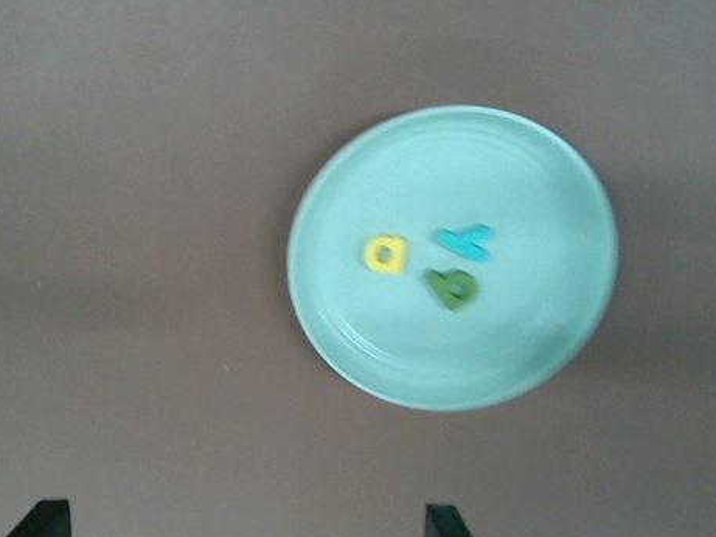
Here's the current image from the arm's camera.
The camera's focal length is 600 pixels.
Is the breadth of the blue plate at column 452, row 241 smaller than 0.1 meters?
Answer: No.
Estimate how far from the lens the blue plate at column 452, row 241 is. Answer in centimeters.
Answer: 38.2 centimeters.
